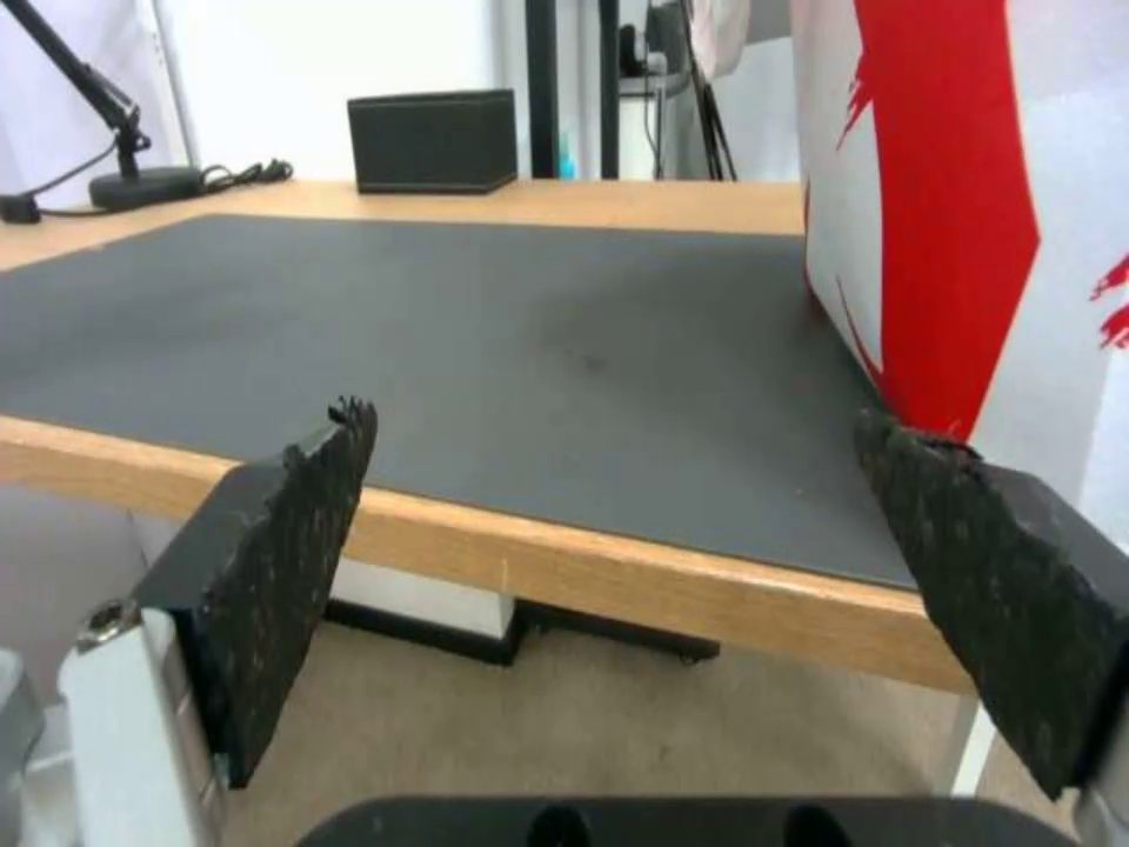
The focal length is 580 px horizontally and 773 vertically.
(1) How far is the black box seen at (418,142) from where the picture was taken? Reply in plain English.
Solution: The distance from the camera to the black box seen at (418,142) is 76.1 cm.
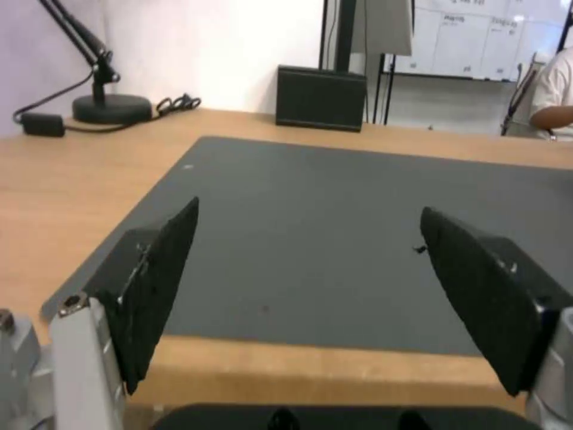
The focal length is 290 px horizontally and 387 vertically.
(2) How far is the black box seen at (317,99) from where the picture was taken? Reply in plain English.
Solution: The distance from the camera to the black box seen at (317,99) is 65.3 cm.
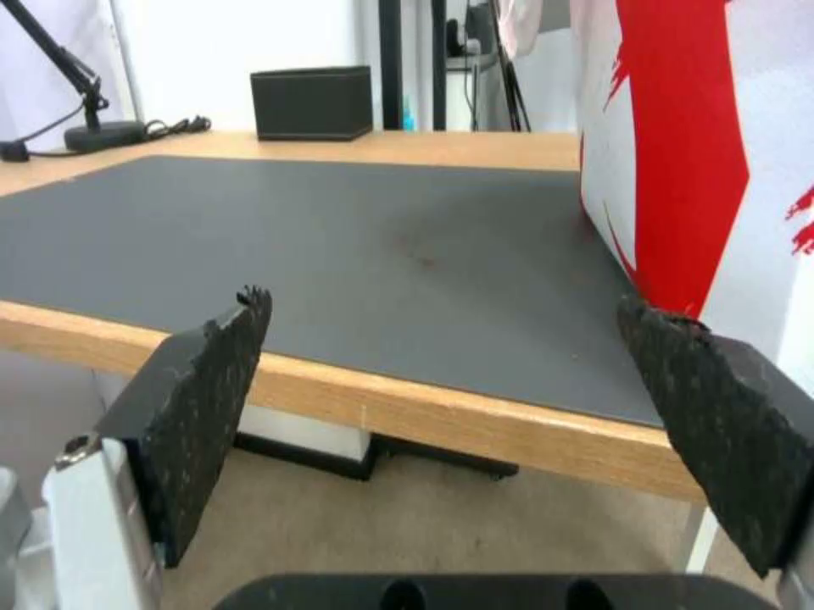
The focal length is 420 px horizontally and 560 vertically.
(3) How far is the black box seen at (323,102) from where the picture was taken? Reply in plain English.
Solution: The distance from the camera to the black box seen at (323,102) is 74.9 cm.
